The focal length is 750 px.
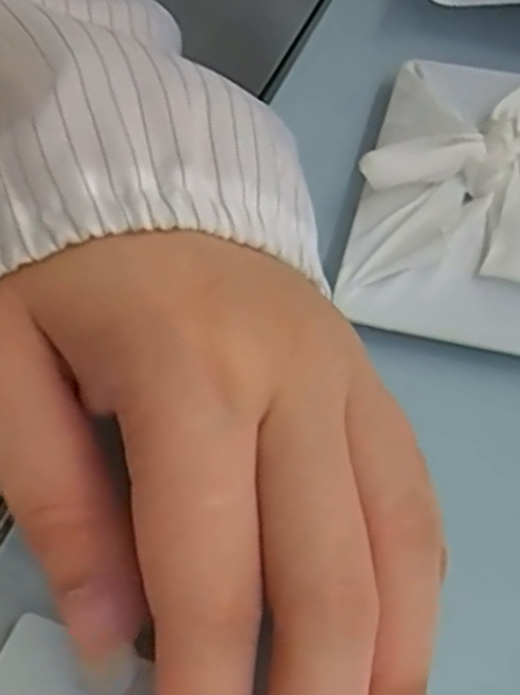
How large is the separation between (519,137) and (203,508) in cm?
16.0

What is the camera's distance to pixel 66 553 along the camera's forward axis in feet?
0.459

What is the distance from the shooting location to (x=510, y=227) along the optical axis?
20.3 cm

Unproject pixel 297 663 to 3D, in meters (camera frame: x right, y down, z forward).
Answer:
(0.006, 0.049, 0.115)

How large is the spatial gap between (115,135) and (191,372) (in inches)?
2.10

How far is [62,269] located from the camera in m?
0.137

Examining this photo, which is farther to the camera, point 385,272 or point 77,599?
point 385,272

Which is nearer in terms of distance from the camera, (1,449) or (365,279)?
(1,449)

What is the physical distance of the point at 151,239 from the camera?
5.52 inches

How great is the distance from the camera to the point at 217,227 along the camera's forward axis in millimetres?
150

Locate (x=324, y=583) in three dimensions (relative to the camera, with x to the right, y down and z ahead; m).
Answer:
(0.010, 0.038, 0.118)

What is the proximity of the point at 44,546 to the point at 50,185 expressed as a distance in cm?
6.7

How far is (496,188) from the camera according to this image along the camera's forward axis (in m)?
0.211

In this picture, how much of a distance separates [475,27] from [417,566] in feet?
0.708

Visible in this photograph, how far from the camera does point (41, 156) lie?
0.468 ft

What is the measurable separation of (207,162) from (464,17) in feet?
0.542

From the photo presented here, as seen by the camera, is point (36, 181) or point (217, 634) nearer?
point (217, 634)

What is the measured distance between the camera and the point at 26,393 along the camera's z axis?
0.139 meters

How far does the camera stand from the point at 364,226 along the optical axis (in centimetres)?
21.3

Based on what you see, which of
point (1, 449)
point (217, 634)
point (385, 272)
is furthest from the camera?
point (385, 272)

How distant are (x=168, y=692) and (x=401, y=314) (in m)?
0.110

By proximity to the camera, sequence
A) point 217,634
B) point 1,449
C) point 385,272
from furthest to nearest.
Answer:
point 385,272
point 1,449
point 217,634

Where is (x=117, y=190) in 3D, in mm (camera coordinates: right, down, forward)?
(-27, -29, 142)
